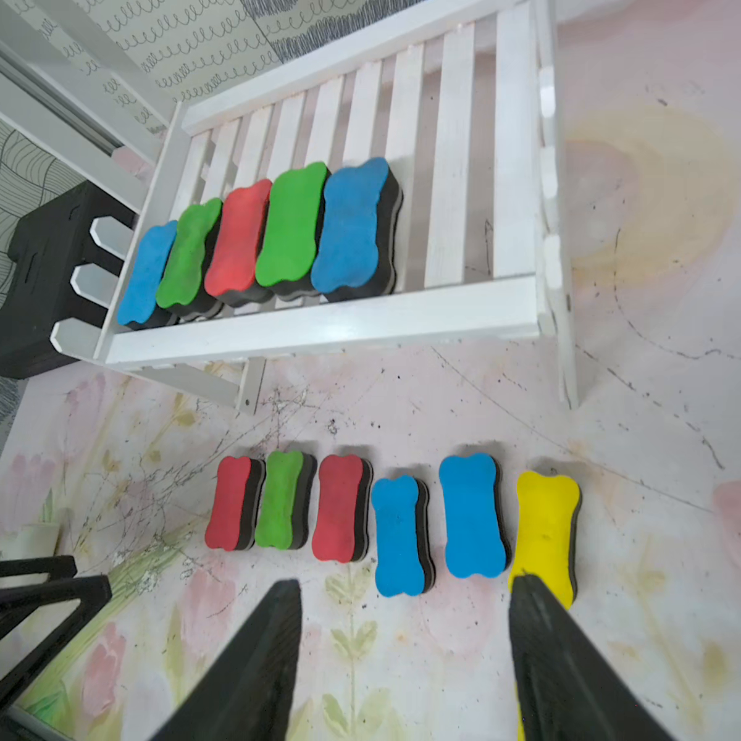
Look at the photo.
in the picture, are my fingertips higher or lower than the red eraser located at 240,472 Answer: Lower
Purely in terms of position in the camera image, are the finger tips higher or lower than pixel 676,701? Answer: Higher
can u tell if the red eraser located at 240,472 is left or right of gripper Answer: Left
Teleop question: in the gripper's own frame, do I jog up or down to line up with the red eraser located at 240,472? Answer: Down
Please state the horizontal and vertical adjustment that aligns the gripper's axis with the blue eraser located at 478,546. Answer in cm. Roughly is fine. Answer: 5 cm to the right, then 12 cm down
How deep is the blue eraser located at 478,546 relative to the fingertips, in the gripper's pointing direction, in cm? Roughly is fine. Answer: About 12 cm
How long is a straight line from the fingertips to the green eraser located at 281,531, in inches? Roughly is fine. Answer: About 10 in
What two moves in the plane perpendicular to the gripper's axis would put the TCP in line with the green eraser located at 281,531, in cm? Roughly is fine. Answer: 9 cm to the left, then 16 cm down
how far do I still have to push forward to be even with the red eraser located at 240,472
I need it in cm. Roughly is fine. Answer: About 22 cm
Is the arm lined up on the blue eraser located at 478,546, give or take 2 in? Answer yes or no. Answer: No
